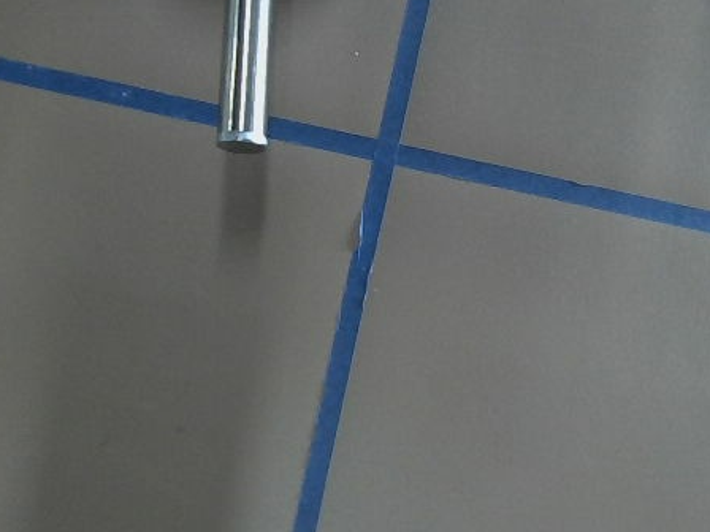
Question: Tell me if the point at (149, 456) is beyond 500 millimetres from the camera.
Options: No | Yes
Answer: No

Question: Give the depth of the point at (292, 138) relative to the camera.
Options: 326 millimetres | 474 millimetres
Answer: 326 millimetres

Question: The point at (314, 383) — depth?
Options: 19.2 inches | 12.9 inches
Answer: 12.9 inches

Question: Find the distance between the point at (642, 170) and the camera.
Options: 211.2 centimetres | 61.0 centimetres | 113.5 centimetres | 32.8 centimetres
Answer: 32.8 centimetres

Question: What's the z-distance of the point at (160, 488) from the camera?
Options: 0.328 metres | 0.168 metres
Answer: 0.328 metres

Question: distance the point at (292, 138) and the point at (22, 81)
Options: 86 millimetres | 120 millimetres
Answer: 120 millimetres

